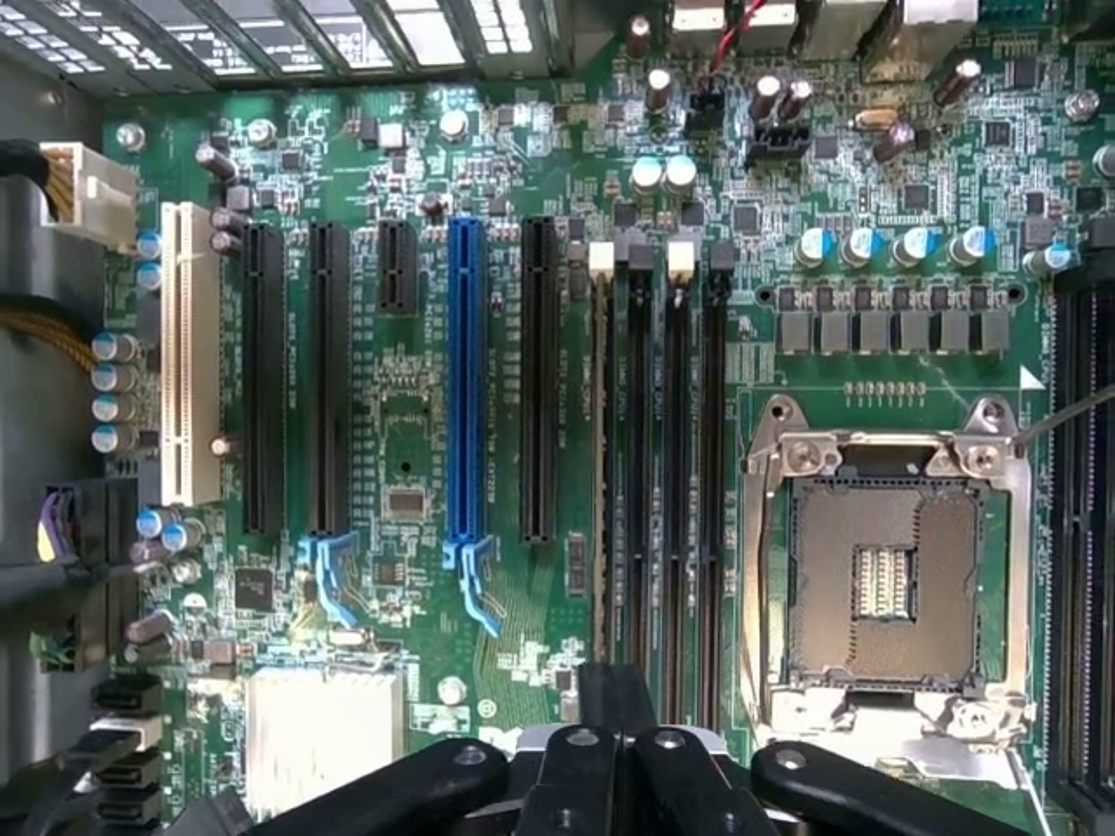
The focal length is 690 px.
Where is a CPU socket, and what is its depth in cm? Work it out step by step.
Position in the image: (889, 584)
Opposite edges: (739, 592), (1028, 592)
Apparent size = 1028 − 739 = 289 px
True size ≈ 7.8 cm
Distance from the camera = focal length × true size ÷ apparent size = 690 × 7.8 ÷ 289 = 18.6 cm
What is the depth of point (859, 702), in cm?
18.8
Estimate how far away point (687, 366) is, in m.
0.191
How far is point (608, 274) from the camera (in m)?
0.179
